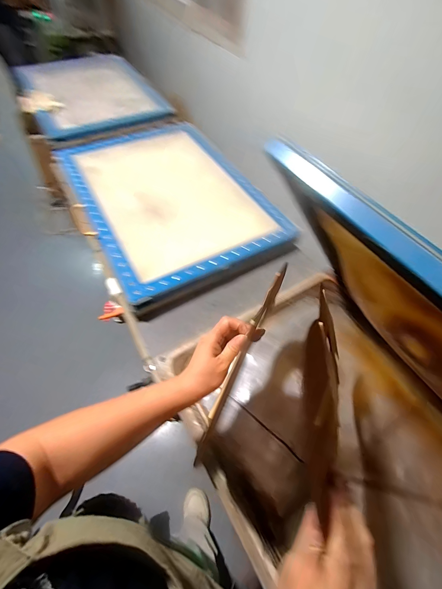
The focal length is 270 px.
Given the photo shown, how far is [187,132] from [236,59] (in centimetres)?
43.1

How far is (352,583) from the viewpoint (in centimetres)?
22.0

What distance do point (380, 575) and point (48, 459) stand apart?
52.2 centimetres

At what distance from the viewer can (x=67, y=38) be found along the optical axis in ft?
5.440

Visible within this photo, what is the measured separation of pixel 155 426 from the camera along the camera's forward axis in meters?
0.369

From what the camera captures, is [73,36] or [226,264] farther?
[73,36]

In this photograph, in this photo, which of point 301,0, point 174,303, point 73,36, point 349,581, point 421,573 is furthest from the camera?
point 73,36

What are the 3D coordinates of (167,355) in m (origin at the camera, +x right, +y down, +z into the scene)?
(-0.116, 0.131, 0.580)

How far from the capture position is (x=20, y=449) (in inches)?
11.35

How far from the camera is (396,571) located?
0.421 metres

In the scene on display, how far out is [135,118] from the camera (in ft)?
3.604

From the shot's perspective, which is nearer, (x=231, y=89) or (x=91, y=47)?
(x=231, y=89)

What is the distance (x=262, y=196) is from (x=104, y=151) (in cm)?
59.6

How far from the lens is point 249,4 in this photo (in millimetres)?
1029

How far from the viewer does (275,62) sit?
116.0 cm

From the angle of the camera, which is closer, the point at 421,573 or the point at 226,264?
the point at 421,573

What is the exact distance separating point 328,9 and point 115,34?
1.439 m

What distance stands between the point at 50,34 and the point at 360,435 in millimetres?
2466

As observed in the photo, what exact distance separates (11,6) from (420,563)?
302.8cm

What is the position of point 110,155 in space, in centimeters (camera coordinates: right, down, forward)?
(-39.7, -49.9, 96.6)

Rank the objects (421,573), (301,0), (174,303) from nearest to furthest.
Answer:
(421,573)
(174,303)
(301,0)

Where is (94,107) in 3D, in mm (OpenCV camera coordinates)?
(-550, -815, 1175)

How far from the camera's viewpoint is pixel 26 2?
1779 millimetres
